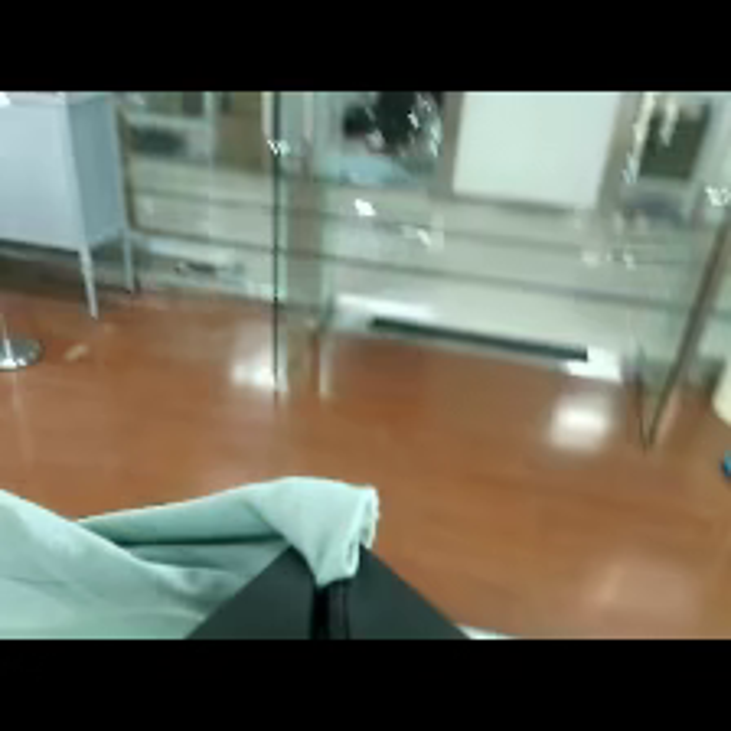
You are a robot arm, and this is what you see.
Query: Check which of the surface at 605,158 and the surface at 478,275 is farther from the camera.
[A] the surface at 478,275
[B] the surface at 605,158
Result: [A]
Query: Estimate the extra distance from the camera to the surface at 595,354 compared with the surface at 595,145.
[A] 62.1 cm
[B] 112.5 cm
[C] 34.3 cm
[D] 19.0 cm
Result: [D]
Query: Quick one: depth of the surface at 530,161?
[A] 61.0 cm
[B] 105.6 cm
Result: [B]
Query: Could you estimate how far the surface at 569,168 is from the camera?
[A] 190.9 cm
[B] 104.7 cm
Result: [B]
Query: Give me the range from the camera to the surface at 510,151.
[A] 105.6 cm
[B] 69.0 cm
[C] 45.1 cm
[D] 161.4 cm
Result: [A]
